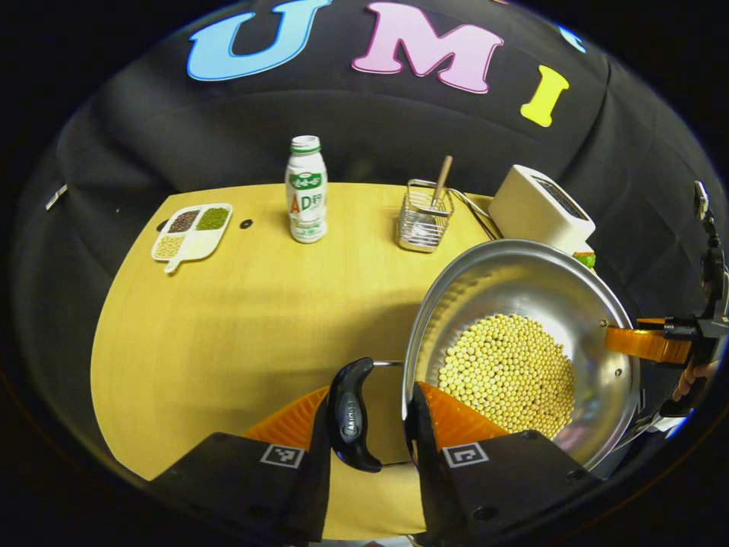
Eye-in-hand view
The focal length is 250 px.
depth from camera for the surface at column 550, row 331
Spell it out. twenty-two centimetres
From this vantage point, how far off is the surface at column 206, row 358? Spell it out. twenty-six centimetres
How far is the steel pot near column 523, row 295 from me, looking through this camera? Spell it out. twenty-two centimetres
Which object has the greater depth, the yellow table near column 227, row 342 or the surface at column 254, row 262? the surface at column 254, row 262
Compared with the white bottle near column 305, row 189, is the surface at column 481, row 123 farther from the camera? yes
When you look at this picture and think about how far things are from the camera, which would you say is nearer, the surface at column 383, row 426 or the surface at column 546, row 415? the surface at column 546, row 415
How far would I have to move to get from the white bottle near column 305, row 189 to the yellow table near column 227, row 342 in a straight line? Spell it out. twenty-seven centimetres
From the camera, how far is the surface at column 272, row 276? Spell it out. thirty-six centimetres
